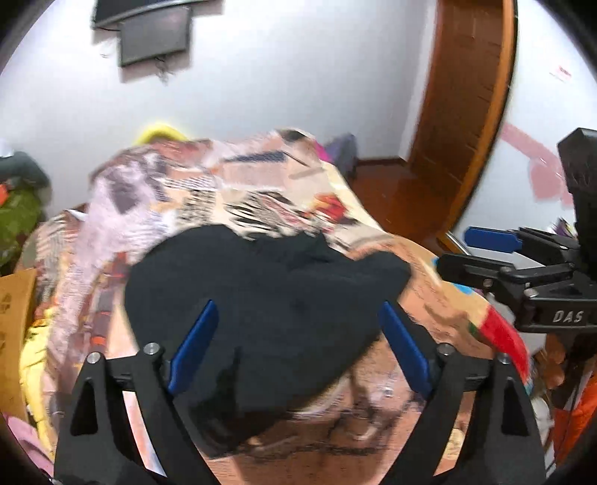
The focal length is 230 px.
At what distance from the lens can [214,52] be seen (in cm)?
88.5

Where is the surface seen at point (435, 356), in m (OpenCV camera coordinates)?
(0.051, 0.043, 0.067)

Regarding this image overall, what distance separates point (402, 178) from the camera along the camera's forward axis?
6.358 ft

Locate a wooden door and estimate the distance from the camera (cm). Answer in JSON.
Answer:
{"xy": [463, 104], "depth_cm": 124.3}

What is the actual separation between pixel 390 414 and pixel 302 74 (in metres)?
1.629

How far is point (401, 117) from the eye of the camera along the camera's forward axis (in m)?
1.788

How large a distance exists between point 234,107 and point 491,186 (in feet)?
5.037

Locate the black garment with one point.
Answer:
(261, 298)

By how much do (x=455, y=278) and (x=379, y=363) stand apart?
142 millimetres

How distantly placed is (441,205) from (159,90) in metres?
2.197

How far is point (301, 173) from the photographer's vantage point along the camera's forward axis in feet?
2.237

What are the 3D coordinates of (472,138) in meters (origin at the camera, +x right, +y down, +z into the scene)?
(1.369, -0.802, 1.286)

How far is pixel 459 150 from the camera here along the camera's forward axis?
4.700ft

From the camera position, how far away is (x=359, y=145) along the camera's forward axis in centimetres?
182.5

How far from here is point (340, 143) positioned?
142.0 centimetres

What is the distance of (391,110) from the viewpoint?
1.693m

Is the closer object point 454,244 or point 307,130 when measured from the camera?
point 454,244

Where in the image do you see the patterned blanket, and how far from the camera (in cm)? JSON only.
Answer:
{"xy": [261, 186], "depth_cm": 61.3}

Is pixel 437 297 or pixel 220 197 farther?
pixel 220 197

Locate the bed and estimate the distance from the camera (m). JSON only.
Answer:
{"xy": [440, 298], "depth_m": 0.305}

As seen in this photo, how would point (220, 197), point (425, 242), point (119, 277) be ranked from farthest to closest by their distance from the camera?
1. point (425, 242)
2. point (220, 197)
3. point (119, 277)
